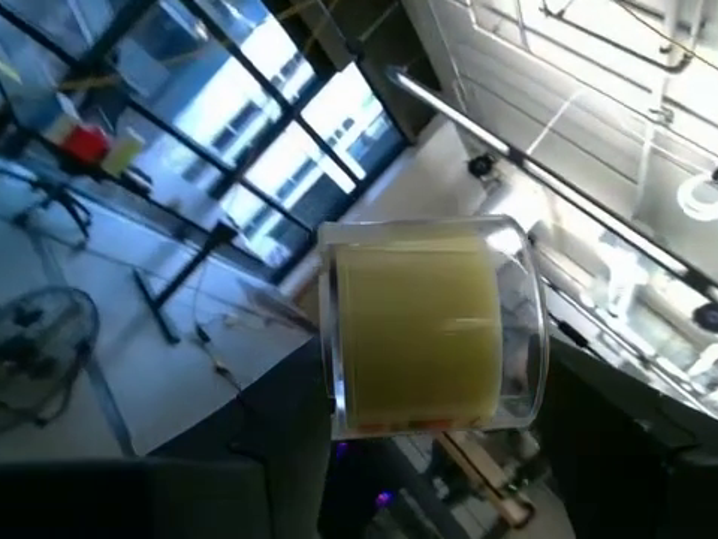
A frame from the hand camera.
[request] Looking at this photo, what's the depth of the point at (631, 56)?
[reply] 8.7 feet
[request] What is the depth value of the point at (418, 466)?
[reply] 10.2 feet
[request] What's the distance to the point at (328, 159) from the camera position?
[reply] 17.7 feet
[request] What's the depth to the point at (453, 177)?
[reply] 19.1 feet
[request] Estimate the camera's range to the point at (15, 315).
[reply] 5.5 feet
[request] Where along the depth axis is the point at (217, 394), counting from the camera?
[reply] 10.3 feet
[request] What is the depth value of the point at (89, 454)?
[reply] 6.7 feet
